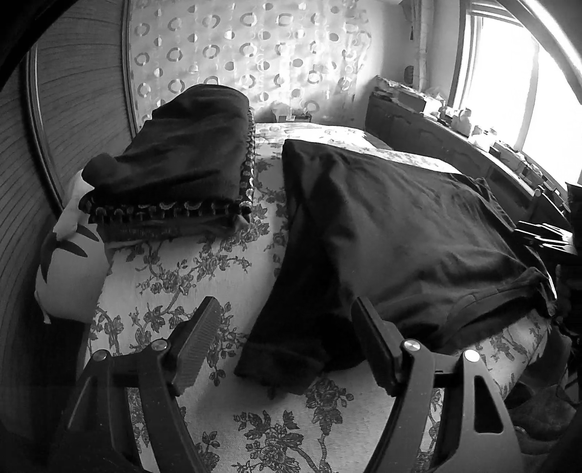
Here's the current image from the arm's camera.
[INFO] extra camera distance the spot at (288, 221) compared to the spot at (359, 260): 5.1 cm
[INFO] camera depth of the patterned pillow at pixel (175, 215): 16.6 cm
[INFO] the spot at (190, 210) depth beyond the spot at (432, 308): 2.8 cm
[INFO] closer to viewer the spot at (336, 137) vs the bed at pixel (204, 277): The bed at pixel (204, 277)
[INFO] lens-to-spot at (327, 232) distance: 17.9 cm
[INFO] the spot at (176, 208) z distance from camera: 16.1 cm
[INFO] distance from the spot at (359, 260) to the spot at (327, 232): 3.6 cm
